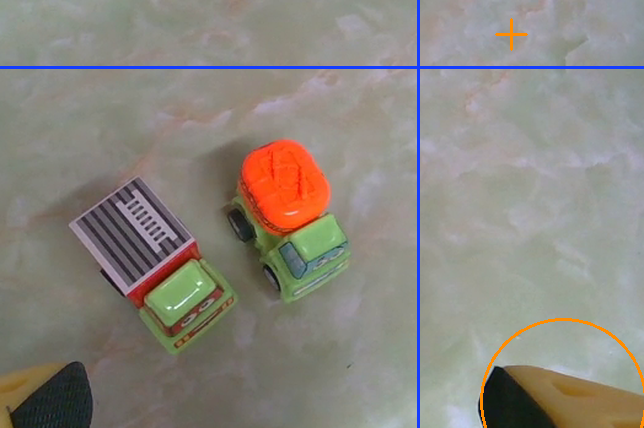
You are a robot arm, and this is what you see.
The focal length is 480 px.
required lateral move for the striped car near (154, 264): left
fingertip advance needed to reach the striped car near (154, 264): 1.8 inches
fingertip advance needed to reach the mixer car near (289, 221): 2.6 inches
